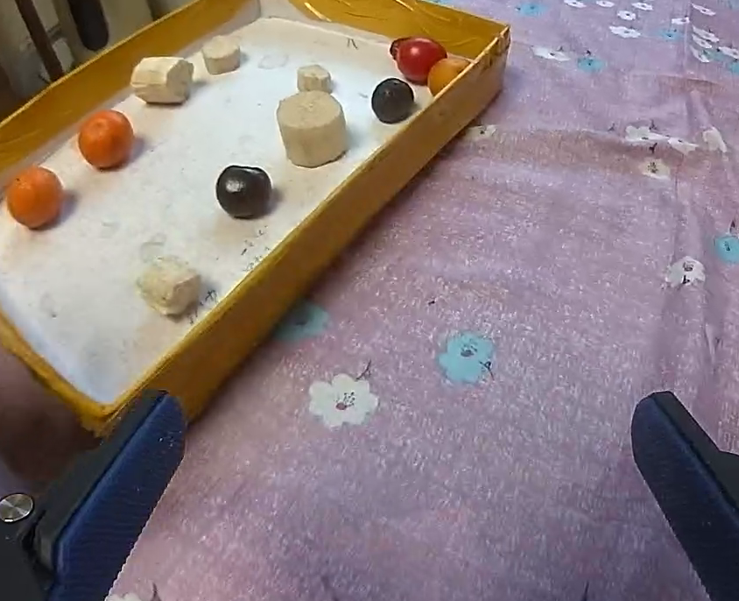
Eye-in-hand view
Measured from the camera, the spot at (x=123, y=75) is thirty-three centimetres away.
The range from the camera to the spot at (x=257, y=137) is thirty centimetres.
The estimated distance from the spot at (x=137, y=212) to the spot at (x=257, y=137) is eight centimetres.
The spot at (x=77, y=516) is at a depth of seven centimetres.
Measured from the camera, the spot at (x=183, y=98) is thirty-three centimetres away.
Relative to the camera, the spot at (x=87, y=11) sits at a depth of one hundred fifty centimetres.
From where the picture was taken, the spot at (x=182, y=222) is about twenty-seven centimetres away.
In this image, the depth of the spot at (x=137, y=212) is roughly twenty-seven centimetres.
